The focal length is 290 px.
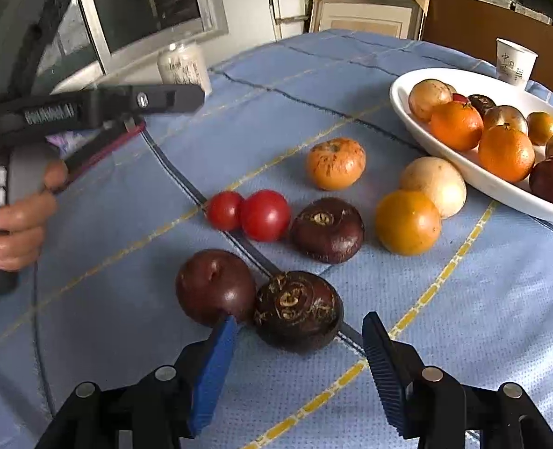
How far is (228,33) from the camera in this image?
1.222 metres

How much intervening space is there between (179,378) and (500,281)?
0.174 meters

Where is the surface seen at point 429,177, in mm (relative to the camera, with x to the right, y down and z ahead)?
(93, -30, 158)

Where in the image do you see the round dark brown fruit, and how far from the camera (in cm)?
(297, 310), 12.5 cm

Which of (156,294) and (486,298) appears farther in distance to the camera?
(156,294)

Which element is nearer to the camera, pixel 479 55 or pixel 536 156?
pixel 536 156

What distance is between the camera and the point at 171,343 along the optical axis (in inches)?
5.53

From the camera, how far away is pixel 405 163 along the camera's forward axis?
213 mm

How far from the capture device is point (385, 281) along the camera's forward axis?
0.491 feet

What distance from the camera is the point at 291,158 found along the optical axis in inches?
9.45

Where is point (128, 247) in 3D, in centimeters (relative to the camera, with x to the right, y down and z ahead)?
(-11.3, 1.6, 20.0)

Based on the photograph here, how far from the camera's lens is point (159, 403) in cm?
6.1

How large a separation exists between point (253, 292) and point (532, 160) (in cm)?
21.1

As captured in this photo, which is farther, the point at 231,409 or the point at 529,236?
the point at 529,236

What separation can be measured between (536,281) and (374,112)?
0.741 feet

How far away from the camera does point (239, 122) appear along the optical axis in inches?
12.05

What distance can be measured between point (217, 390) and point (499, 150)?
221mm

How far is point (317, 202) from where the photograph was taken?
6.85 inches
